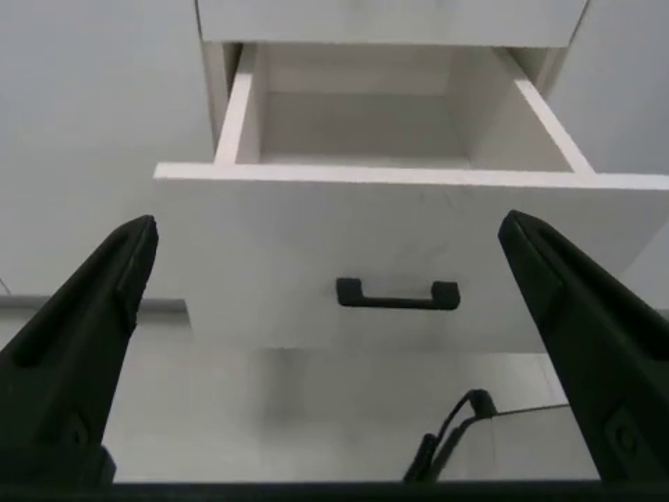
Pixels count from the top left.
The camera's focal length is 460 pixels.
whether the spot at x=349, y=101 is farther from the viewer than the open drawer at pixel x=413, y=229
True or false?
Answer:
true
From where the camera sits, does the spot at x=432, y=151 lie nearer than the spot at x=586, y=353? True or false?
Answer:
false
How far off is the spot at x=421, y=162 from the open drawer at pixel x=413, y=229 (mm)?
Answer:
The estimated distance from the spot at x=421, y=162 to the open drawer at pixel x=413, y=229 is 308 millimeters.
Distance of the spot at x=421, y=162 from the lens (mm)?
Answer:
In camera coordinates, the spot at x=421, y=162 has a depth of 614 millimeters.
